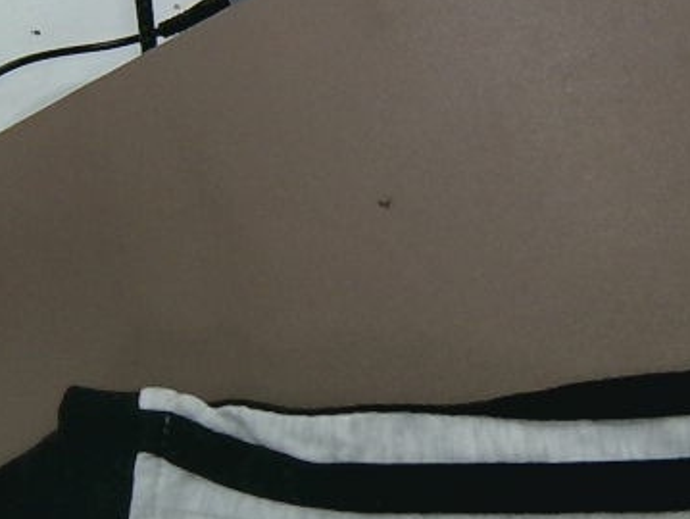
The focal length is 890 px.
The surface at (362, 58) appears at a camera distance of 253 millimetres.
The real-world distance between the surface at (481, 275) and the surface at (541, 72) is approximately 60 millimetres.
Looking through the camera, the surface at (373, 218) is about 239 millimetres away.
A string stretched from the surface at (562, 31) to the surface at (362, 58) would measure 57 millimetres.
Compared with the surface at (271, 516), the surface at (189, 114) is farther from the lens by 45 millimetres.
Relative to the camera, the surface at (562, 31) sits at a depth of 241 millimetres.
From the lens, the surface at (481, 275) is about 228 millimetres away.
